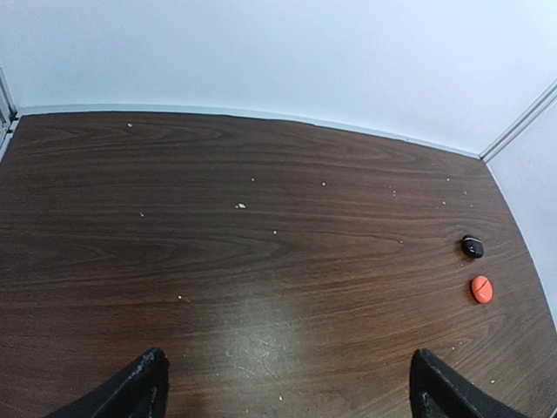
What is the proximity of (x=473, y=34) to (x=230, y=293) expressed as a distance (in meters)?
0.599

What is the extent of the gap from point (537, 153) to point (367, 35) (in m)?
0.633

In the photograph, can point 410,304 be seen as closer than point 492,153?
Yes

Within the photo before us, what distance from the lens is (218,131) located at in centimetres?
43.0

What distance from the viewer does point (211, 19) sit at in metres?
0.329

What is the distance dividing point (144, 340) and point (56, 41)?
41.4 centimetres

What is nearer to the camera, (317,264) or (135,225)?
(135,225)

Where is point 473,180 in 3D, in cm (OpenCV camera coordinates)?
(48.1, -9.5, 64.1)

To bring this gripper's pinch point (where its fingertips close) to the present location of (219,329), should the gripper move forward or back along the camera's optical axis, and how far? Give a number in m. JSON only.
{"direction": "forward", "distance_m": 0.197}

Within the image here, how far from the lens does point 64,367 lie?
21.0 cm

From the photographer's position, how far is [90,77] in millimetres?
343

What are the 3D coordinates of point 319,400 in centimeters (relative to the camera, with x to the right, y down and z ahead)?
(3.8, 20.2, 28.2)

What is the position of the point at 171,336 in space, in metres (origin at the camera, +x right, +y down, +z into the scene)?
(-0.118, 0.122, 0.269)

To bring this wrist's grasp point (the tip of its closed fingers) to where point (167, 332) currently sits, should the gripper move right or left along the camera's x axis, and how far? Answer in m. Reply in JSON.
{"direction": "left", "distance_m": 0.123}

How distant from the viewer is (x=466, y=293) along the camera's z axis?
0.435 metres

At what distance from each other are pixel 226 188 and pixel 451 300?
39.2cm

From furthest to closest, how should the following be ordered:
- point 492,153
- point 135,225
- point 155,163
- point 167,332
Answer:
1. point 492,153
2. point 155,163
3. point 135,225
4. point 167,332

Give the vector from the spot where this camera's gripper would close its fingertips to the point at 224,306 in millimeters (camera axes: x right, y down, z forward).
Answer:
(-67, 43, 212)

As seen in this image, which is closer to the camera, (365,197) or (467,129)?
(365,197)

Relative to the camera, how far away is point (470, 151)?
0.731 m

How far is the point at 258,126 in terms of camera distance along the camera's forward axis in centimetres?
46.3

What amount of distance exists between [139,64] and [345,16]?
31.3 centimetres

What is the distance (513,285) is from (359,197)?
43.1cm

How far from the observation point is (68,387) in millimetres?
202

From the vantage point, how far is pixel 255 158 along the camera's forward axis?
42.6 centimetres

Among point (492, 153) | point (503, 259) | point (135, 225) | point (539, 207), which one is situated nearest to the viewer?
point (135, 225)

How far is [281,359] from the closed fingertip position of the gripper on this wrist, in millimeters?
225
